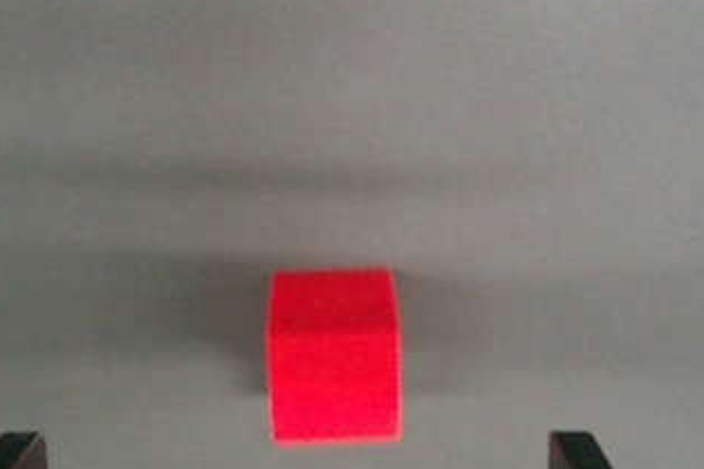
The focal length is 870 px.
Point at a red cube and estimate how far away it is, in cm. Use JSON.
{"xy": [335, 333], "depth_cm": 22.7}
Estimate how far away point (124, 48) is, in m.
0.233
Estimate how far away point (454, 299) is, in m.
0.264
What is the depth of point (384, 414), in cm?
23.3
